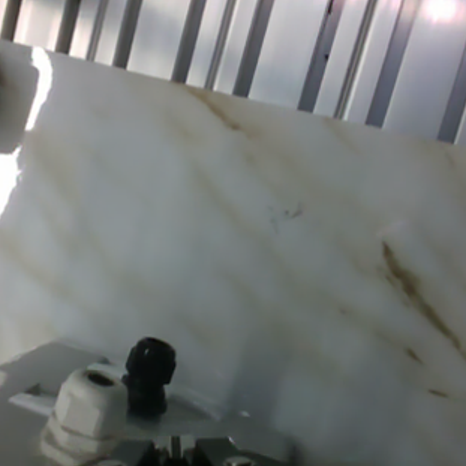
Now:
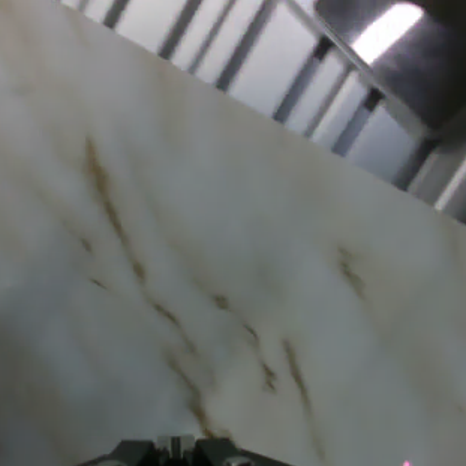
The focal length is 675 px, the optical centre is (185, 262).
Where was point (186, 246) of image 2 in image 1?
out of view
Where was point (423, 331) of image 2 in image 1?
out of view
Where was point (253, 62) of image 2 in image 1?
out of view
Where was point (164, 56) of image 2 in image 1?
[444, 139]
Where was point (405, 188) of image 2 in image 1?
out of view
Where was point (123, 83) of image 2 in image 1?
[408, 177]
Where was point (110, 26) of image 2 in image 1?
[375, 124]
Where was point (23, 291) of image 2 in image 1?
[352, 419]
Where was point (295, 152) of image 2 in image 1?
out of view
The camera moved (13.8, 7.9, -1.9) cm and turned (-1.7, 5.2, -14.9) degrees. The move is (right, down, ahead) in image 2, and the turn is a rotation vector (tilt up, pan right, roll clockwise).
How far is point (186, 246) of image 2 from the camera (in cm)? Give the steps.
Same point in image 1: out of view, so can't triangulate
Estimated depth ≈ 40.5 cm
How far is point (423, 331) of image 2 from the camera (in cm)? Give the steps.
Same point in image 1: out of view, so can't triangulate
Estimated depth ≈ 38.3 cm
